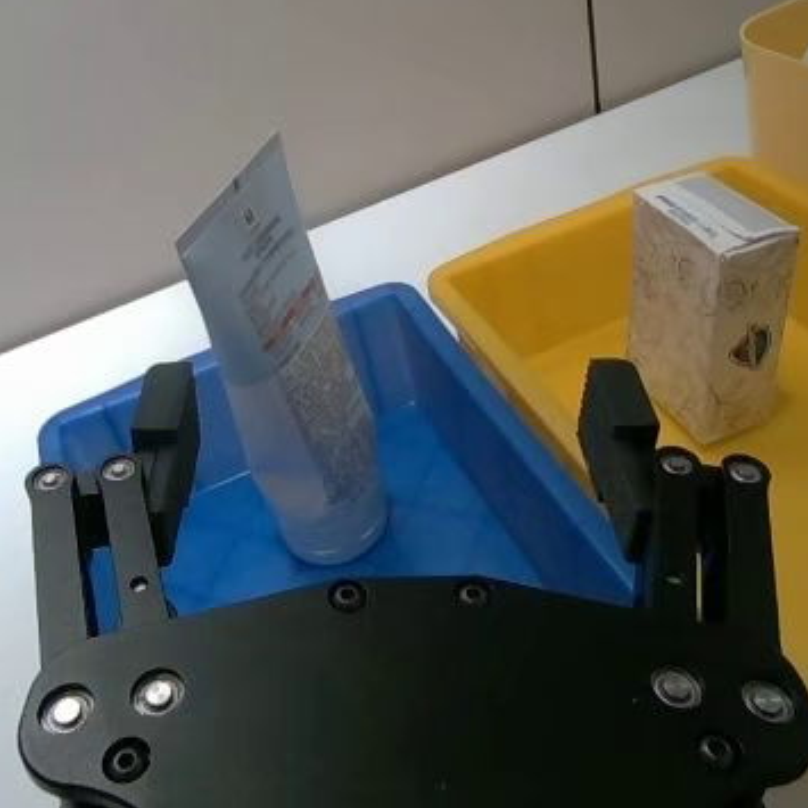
Tell me the actual length of the box. Reply in plain English.
Answer:
Somewhere around 4.4 inches.
Any idea how wide the tube is? Reply in plain English.
Answer:
1.8 inches, roughly.
With the gripper opened to 2 inches, will the box fit between the fingers?
Answer:
No.
Guess how far the tube is from the lens. Reply in plain English.
Answer:
Its depth is about 12.2 inches.
Estimate the true distance between the tube at [285, 356] and the box at [713, 306]. Reply in plain English.
Answer:
It's about 6.7 inches.
